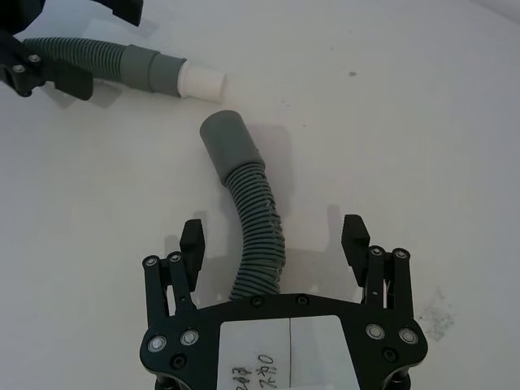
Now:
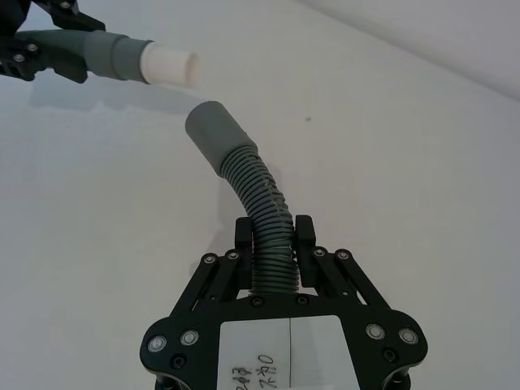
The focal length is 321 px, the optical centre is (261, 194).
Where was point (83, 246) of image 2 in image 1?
[78, 221]
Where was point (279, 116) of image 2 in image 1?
[307, 79]
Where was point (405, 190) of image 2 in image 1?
[452, 172]
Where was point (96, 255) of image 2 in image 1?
[93, 232]
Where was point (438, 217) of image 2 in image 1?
[488, 205]
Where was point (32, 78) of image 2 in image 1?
moved
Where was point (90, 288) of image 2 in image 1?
[86, 270]
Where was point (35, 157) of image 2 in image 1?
[22, 114]
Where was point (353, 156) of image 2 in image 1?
[393, 130]
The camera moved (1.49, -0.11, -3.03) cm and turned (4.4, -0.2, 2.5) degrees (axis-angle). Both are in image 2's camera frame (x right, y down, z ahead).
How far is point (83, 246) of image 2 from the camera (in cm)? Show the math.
In image 1: (78, 221)
Lens distortion: small
Corrected for the turn = (78, 221) rotated by (-4.4, 0.2, -2.5) degrees = (79, 254)
Disparity in y = 254 − 246 = 8 px, too small to triangulate
Estimated depth ≈ 20.3 cm
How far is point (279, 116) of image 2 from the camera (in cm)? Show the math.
In image 1: (307, 79)
Lens distortion: small
Corrected for the turn = (307, 79) rotated by (-4.4, 0.2, -2.5) degrees = (303, 104)
Disparity in x = 303 − 279 = 24 px
Pixels from centre = 303 − 261 = 42 px
Depth = (focal length × move right − pixels from centre × move ahead) ÷ disparity = (321 × 1.49 − 42 × (-3.03)) ÷ 24 = (478.29 − (-127.26)) ÷ 24 = 605.55 ÷ 24 = 25.2 cm
